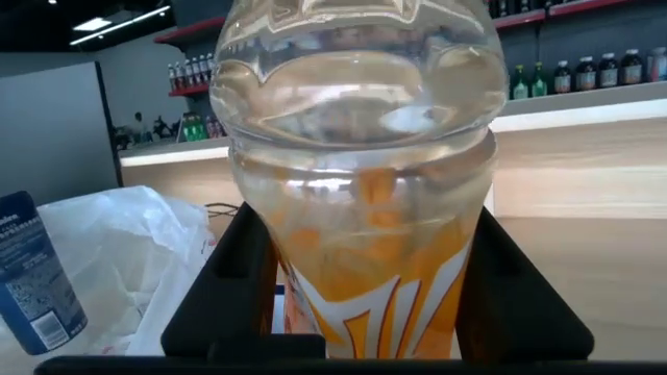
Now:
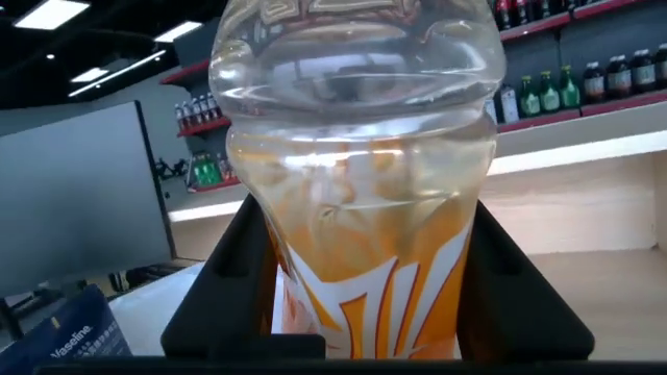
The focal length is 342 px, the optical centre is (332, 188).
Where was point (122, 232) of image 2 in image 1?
[80, 173]
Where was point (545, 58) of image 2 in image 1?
[524, 52]
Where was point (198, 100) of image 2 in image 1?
[190, 62]
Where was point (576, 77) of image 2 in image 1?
[548, 73]
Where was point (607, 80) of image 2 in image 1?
[574, 79]
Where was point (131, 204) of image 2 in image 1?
[89, 150]
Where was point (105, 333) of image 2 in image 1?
[18, 228]
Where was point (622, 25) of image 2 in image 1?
[596, 26]
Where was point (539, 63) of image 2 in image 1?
[517, 55]
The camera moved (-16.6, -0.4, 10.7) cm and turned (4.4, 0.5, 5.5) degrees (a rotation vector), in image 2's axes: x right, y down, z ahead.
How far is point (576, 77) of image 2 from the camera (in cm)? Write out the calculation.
Same point in image 1: (548, 73)
Lens distortion: small
Without the rotation = (548, 73) rotated by (-4.4, -0.5, -5.5) degrees = (528, 83)
Disparity in x = 528 - 576 = -48 px
Pixels from centre = 528 - 332 = 196 px
Depth = (focal length × move right - pixels from centre × move ahead) / disparity = (342 × (-16.6) - 196 × 10.7) / (-48) = (-5677.2 - 2097.2) / (-48) = -7774.4 / (-48) = 162.0 cm
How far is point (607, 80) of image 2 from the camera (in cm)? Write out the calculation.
Same point in image 1: (574, 79)
Lens distortion: small
Without the rotation = (574, 79) rotated by (-4.4, -0.5, -5.5) degrees = (554, 86)
Disparity in x = 554 - 607 = -53 px
Pixels from centre = 554 - 332 = 222 px
Depth = (focal length × move right - pixels from centre × move ahead) / disparity = (342 × (-16.6) - 222 × 10.7) / (-53) = (-5677.2 - 2375.4) / (-53) = -8052.6 / (-53) = 151.9 cm
